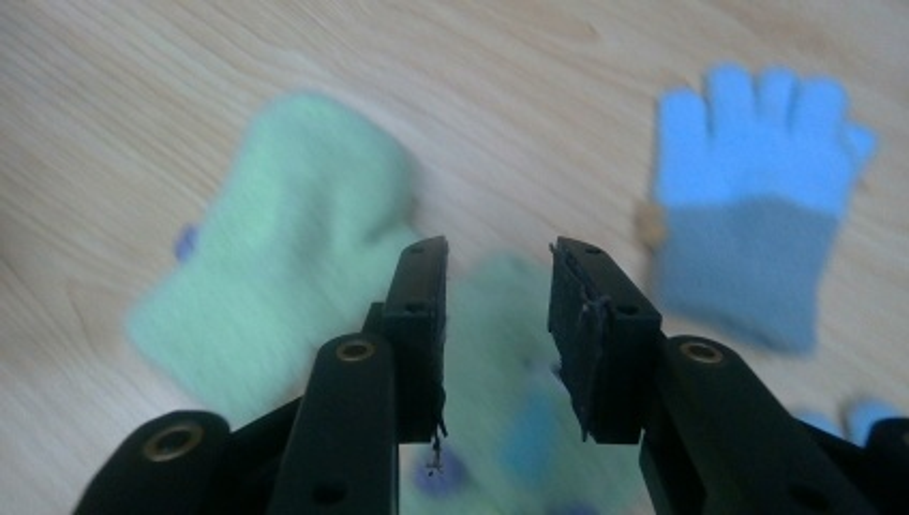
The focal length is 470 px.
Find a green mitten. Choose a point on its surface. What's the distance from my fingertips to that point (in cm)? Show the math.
Where the fingertips would meet: pixel (490, 284), depth ≈ 11.2 cm
Green mitten: pixel (275, 284), depth ≈ 15.5 cm
Forward = object depth − fingertip depth = 15.5 − 11.2 = 4.3 cm
Right of the fingertips ≈ -6.8 cm
Down from the fingertips ≈ 0.3 cm
Distance = √(forward² + right² + down²) = √(4.3² + (-6.8)² + 0.3²) = 8.1 cm
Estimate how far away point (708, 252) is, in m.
0.171
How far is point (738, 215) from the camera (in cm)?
17.8
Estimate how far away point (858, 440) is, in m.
0.162
